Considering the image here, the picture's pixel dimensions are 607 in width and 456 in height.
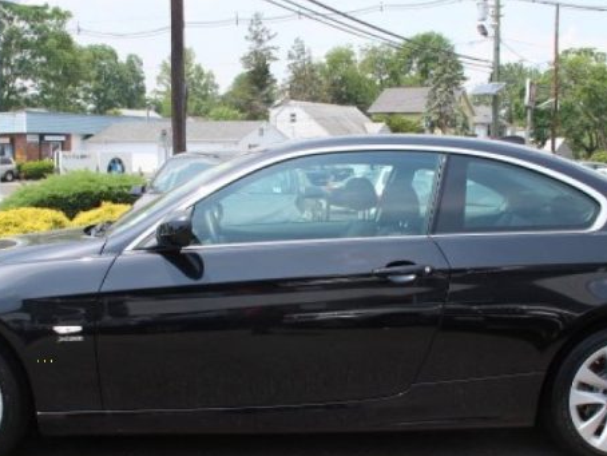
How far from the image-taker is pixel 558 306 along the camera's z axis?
4.31m

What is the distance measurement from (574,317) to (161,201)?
215cm

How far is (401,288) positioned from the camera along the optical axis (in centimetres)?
425

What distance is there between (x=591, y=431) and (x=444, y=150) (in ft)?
5.13

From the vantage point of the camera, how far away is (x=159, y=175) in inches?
521

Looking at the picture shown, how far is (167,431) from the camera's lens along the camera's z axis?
14.1ft

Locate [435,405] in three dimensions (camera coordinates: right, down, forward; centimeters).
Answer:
(64, 86, 430)

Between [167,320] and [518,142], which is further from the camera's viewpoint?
[518,142]

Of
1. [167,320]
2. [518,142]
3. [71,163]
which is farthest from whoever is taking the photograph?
[71,163]

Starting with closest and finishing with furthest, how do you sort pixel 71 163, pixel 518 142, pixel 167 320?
pixel 167 320 → pixel 518 142 → pixel 71 163

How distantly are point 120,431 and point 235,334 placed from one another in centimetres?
74

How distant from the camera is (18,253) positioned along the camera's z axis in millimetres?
4489

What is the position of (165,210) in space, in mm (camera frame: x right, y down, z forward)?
(-689, -85, 4480)

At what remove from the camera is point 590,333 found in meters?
4.39

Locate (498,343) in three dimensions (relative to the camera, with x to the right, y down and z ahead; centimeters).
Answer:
(94, 56, 430)

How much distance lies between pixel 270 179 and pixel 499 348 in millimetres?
1392

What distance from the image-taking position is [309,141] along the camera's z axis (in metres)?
4.70

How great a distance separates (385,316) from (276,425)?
2.46 ft

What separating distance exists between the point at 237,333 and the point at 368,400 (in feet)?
2.33

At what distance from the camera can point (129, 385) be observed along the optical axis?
4.23m

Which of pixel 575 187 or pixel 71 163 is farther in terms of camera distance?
pixel 71 163

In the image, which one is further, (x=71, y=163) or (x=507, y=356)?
(x=71, y=163)

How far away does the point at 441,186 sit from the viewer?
176 inches
